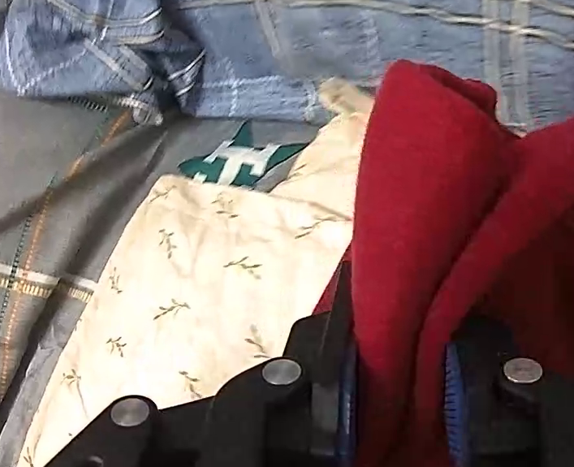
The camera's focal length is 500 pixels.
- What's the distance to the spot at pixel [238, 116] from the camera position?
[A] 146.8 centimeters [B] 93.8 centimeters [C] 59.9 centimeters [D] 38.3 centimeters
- D
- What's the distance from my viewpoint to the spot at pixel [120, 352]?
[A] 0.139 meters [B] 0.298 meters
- B
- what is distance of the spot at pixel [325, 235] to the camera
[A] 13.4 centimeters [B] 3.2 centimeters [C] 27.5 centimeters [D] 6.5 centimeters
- C
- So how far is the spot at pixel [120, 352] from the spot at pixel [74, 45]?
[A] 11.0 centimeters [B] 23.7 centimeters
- B
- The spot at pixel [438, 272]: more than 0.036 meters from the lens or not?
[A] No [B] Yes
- B
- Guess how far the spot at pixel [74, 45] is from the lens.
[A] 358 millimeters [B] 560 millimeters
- A
